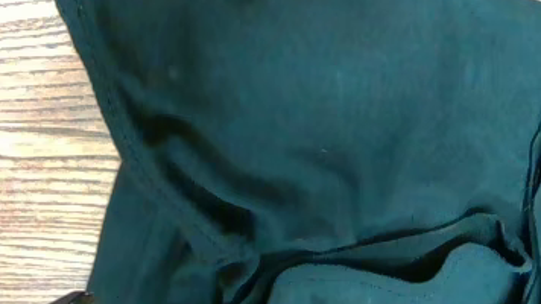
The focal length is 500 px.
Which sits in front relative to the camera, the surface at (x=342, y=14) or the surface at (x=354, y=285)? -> surface at (x=342, y=14)
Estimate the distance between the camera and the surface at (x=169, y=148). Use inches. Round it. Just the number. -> 7
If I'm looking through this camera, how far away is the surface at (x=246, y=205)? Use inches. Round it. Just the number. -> 7
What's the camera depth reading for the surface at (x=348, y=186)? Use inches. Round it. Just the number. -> 8
